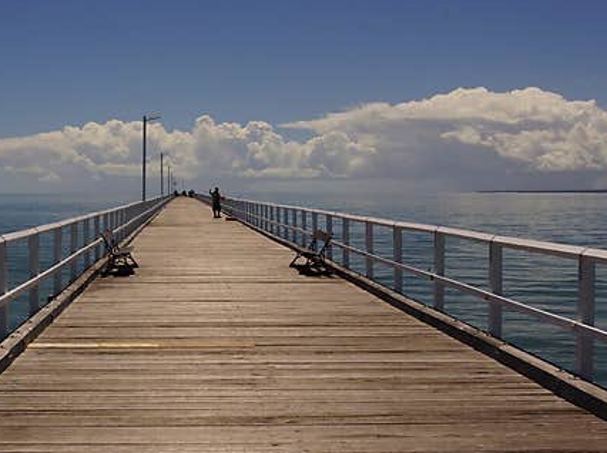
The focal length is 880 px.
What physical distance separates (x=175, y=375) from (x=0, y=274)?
2.03 m

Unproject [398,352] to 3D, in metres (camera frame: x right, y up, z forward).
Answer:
(0.98, -1.33, 9.32)

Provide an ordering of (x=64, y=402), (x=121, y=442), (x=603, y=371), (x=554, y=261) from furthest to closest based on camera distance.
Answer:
1. (x=554, y=261)
2. (x=603, y=371)
3. (x=64, y=402)
4. (x=121, y=442)

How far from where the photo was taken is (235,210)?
158ft

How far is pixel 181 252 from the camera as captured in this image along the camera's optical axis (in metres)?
23.4

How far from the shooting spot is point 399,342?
32.6 ft

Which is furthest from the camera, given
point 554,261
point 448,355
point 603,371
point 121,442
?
point 554,261

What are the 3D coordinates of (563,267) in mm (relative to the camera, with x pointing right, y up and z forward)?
(15602, -2533, 55477)

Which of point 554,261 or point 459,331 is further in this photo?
point 554,261

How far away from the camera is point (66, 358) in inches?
341

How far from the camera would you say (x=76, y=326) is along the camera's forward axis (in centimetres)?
1067

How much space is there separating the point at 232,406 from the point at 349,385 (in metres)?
1.28

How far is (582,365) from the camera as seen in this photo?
7391mm

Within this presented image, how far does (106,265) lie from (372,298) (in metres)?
5.88

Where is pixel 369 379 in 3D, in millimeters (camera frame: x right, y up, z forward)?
(582, -1377, 7942)

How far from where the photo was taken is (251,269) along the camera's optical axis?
18.7 m

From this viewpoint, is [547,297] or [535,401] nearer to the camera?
[535,401]

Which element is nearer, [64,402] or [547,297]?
[64,402]

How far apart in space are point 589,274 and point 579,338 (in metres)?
0.65

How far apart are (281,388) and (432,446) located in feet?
6.55

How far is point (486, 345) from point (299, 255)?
984 centimetres

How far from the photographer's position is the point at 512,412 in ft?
22.5

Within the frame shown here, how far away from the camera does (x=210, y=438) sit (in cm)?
598
